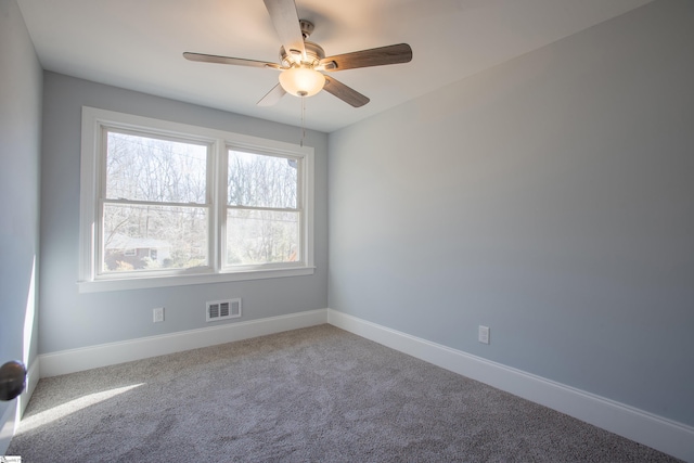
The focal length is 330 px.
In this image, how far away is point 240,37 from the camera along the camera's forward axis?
223cm

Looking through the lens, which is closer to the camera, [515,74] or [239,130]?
[515,74]

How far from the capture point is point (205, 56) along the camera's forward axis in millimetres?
1880

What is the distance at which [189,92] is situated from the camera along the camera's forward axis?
10.2 feet

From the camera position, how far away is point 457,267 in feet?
9.43

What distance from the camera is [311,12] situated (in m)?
1.97

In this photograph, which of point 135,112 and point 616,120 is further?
point 135,112

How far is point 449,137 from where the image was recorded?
294 centimetres

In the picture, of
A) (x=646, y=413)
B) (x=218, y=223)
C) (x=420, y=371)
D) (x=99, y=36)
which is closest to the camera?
(x=646, y=413)

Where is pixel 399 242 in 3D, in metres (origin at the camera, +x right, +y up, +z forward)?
(0.54, -0.11, 3.40)

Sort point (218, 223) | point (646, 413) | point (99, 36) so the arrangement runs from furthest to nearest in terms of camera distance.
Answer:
point (218, 223) → point (99, 36) → point (646, 413)

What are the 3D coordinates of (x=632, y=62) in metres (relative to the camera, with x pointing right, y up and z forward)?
(1.68, 1.00, 1.96)

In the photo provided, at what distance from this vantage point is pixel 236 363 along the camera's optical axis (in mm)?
2992

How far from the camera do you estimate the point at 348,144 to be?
4.08m

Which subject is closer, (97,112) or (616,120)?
(616,120)

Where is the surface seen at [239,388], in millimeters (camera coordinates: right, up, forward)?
(-819, -1194, 2521)

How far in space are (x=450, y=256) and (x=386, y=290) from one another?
34.9 inches

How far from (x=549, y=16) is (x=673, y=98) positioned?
83 cm

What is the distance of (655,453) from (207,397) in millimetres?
2737

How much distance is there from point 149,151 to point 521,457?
376 centimetres

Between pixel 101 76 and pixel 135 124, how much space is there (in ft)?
1.42

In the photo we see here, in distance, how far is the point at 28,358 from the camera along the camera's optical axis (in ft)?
7.79

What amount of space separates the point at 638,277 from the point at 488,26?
1770 millimetres
